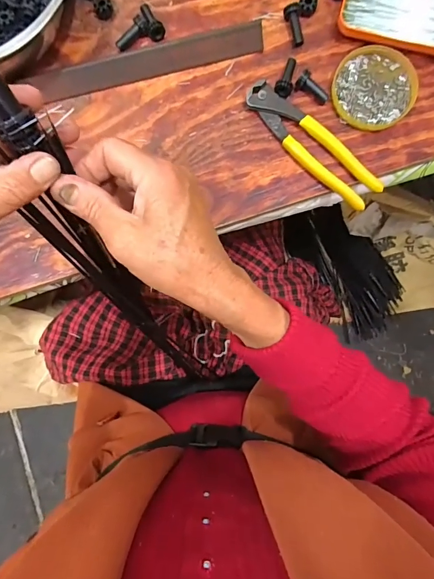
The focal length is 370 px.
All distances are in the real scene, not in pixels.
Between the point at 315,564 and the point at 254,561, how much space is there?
1.51 inches

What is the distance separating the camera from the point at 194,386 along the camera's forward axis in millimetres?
490

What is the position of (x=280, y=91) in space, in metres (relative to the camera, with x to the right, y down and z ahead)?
(0.066, -0.204, 0.383)

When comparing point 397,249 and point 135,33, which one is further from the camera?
point 397,249

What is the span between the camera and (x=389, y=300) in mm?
1099

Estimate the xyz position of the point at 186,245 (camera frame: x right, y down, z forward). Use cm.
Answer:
(-1.9, -2.7, 22.6)

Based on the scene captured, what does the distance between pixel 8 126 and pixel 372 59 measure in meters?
0.37

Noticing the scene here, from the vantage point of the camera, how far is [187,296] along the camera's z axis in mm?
234

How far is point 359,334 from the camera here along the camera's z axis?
1.11 metres

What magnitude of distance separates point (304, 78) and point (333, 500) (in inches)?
14.68

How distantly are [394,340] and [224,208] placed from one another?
0.93 meters

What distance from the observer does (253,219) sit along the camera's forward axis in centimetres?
39.7

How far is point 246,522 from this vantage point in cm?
21.8

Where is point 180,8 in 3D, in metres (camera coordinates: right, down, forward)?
(-0.040, -0.305, 0.403)

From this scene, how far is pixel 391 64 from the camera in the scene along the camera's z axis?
389 millimetres

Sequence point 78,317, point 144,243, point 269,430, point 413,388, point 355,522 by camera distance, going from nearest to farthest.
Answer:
point 355,522 < point 144,243 < point 269,430 < point 78,317 < point 413,388

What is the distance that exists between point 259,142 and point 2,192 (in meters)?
0.27

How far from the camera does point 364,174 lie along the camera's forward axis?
374mm

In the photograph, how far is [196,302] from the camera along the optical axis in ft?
0.77

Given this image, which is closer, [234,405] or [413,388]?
[234,405]

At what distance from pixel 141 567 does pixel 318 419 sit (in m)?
0.15

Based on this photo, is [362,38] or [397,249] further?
[397,249]

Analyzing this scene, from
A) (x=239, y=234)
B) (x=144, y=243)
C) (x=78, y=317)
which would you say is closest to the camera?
(x=144, y=243)
